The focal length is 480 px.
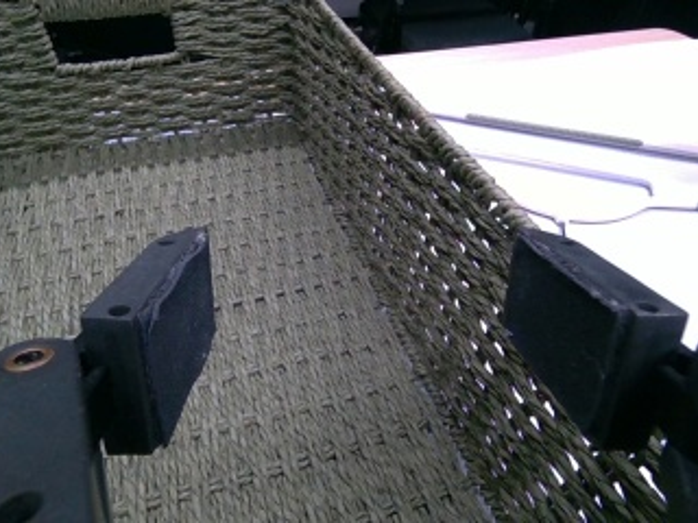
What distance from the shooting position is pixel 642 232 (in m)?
0.347

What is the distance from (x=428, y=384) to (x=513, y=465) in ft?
0.204

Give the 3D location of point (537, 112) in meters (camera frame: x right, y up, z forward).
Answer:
(0.185, 0.147, 0.471)

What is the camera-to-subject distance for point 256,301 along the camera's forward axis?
0.269 meters

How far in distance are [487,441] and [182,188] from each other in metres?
0.256

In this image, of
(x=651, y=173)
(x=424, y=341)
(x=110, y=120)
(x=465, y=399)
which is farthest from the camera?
(x=651, y=173)

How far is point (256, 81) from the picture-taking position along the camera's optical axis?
365 mm

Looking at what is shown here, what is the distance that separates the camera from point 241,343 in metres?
0.248

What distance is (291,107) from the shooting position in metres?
0.386

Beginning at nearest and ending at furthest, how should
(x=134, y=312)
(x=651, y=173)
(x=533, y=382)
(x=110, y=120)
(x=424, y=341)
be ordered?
(x=134, y=312)
(x=533, y=382)
(x=424, y=341)
(x=110, y=120)
(x=651, y=173)

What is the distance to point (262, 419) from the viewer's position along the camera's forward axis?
22.0 centimetres

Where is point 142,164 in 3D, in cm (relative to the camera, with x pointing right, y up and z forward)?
(-15.4, 7.3, 34.8)

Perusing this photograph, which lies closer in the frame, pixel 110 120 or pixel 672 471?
pixel 672 471

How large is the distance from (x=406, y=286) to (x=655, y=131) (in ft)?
1.192

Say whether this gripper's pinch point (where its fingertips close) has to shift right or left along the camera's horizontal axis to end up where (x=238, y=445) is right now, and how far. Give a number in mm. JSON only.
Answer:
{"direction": "left", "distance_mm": 50}

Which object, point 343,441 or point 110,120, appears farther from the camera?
point 110,120

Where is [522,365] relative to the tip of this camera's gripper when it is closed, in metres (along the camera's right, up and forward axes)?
(0.059, -0.040, 0.057)

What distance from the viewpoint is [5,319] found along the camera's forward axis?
24.7cm

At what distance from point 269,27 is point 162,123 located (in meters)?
0.109

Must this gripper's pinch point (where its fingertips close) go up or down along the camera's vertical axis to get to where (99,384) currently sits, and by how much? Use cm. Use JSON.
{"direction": "down", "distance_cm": 2.3}

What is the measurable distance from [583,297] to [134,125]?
1.179ft

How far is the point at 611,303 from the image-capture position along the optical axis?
78 millimetres

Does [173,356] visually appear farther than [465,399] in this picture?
No

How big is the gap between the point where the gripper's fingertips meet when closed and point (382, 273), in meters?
0.164

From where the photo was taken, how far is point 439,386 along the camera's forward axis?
23.0 cm

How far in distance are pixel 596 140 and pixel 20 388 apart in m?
0.474

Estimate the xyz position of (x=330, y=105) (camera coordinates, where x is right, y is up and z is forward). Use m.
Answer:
(-0.012, 0.099, 0.300)
